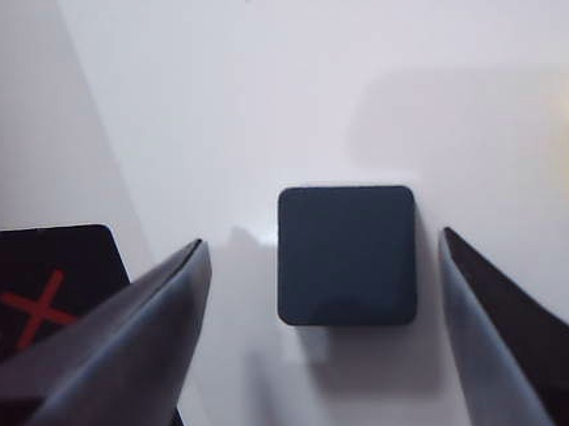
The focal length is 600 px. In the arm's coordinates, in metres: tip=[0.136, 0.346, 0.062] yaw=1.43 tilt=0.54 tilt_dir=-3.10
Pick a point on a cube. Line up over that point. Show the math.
Cube: pixel (346, 254)
Going straight down, the gripper lands at: (322, 250)
Gap right in the picture: about 0.005 m
Gap up in the picture: about 0.000 m
Picture right, in the arm's axes = (cos(yaw), sin(yaw)) = (cos(1.43), sin(1.43)) = (0.140, 0.990)
Picture up, in the arm's axes = (-sin(yaw), cos(yaw)) = (-0.990, 0.140)
Move = gap right * picture right + gap up * picture up = 0.005 * (0.140, 0.990) + 0.000 * (-0.990, 0.140) = (0.001, 0.005) m
Goal = tip + move = (0.136, 0.346) + (0.001, 0.005) = (0.137, 0.351) m
Distance to move = sqrt(0.001^2 + 0.005^2) = 0.005 m
Lined up before moving (within 0.02 m)? 0.005 < 0.02, so yes
